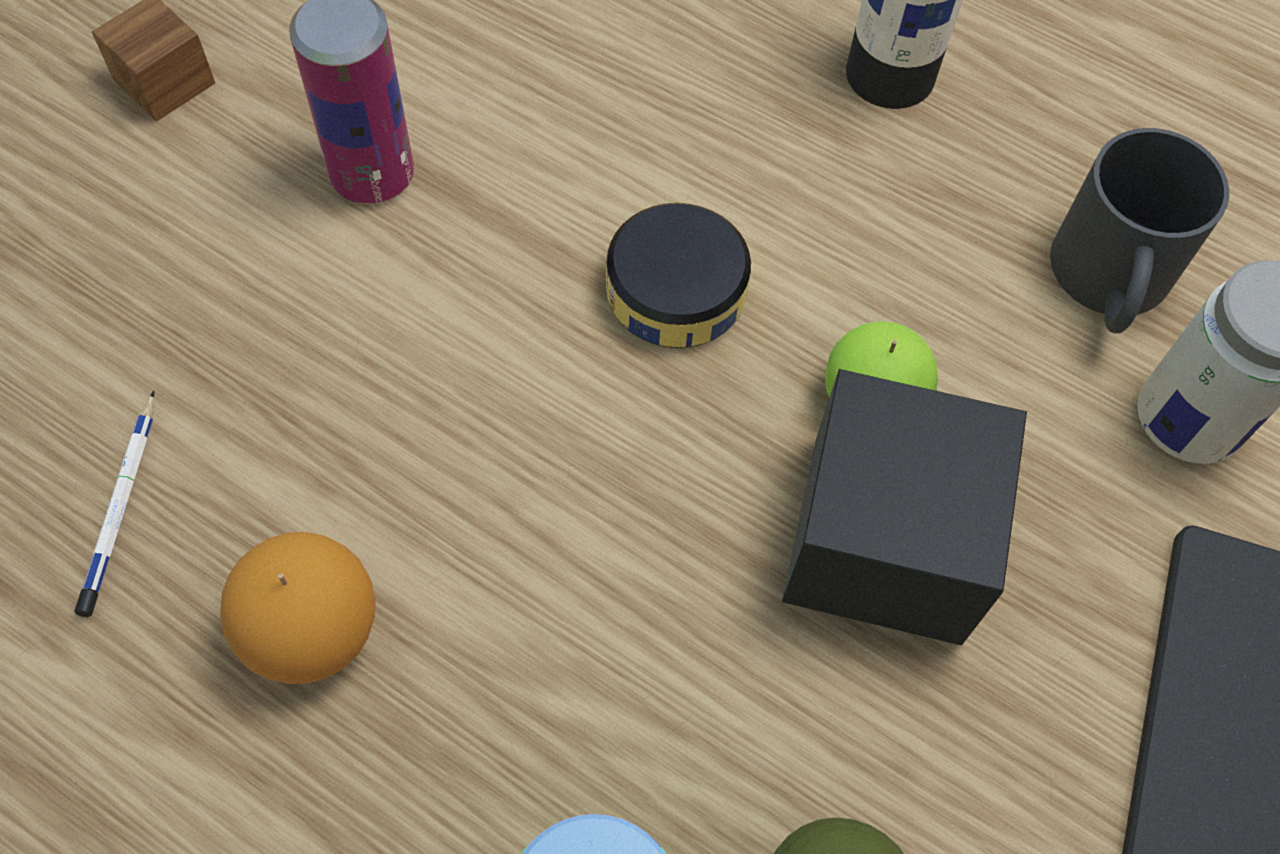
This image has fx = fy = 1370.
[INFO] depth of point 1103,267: 80 cm.
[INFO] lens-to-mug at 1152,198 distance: 84 cm.
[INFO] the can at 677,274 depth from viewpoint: 80 cm.
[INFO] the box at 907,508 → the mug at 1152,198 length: 30 cm.
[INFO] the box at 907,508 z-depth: 68 cm.
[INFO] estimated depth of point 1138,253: 77 cm.
